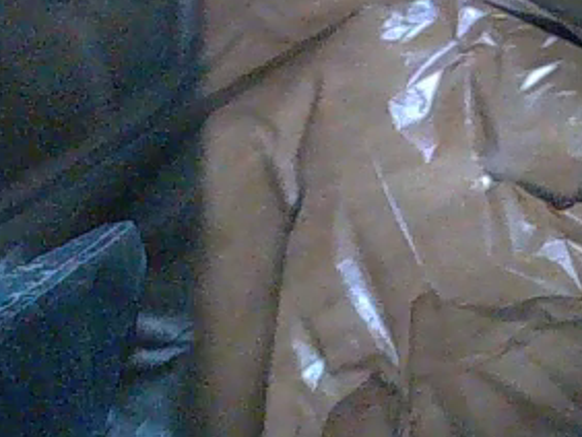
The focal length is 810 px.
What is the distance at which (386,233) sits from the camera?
0.235 m

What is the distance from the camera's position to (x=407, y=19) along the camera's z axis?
0.749ft

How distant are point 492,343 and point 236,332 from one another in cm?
6.7

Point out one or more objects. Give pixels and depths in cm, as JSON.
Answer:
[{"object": "trash bag", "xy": [397, 153], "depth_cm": 23.6}]

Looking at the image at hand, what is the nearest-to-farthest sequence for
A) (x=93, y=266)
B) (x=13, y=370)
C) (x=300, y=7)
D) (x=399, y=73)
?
(x=13, y=370), (x=93, y=266), (x=300, y=7), (x=399, y=73)

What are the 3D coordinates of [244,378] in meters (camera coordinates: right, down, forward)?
(-0.010, 0.036, 0.189)

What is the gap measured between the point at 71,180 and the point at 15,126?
0.016m

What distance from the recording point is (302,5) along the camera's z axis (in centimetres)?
20.9

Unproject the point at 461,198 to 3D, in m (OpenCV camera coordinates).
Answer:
(0.052, -0.006, 0.240)

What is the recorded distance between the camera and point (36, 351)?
0.105 m

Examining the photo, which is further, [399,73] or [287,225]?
[399,73]

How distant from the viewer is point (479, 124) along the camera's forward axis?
0.772ft

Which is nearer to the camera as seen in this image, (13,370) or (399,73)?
(13,370)

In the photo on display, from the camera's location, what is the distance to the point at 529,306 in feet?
0.730

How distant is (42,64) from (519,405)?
127 mm

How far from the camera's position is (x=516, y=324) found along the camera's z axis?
21.4 centimetres

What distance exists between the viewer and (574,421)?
0.180m

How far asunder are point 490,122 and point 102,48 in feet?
0.381
